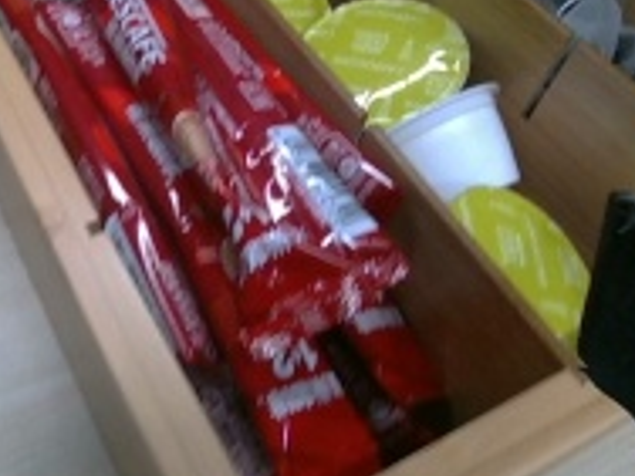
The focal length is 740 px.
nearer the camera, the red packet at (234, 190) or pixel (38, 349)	The red packet at (234, 190).
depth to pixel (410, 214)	17.9 cm.
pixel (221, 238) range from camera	15.7 cm.
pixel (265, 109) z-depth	18.1 cm.
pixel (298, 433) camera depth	15.1 cm.
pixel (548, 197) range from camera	23.9 cm.
